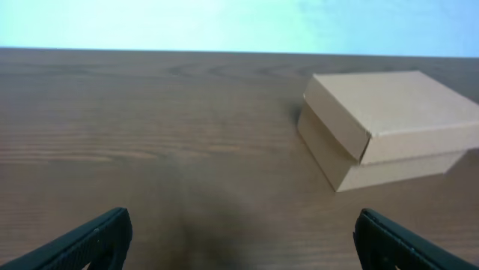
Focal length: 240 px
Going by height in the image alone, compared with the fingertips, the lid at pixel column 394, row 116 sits higher.
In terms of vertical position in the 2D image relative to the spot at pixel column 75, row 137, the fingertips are further down.
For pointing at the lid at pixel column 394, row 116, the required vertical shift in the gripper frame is down.
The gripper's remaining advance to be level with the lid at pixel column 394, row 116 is 18.6 cm.
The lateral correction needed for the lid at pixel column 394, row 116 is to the right.
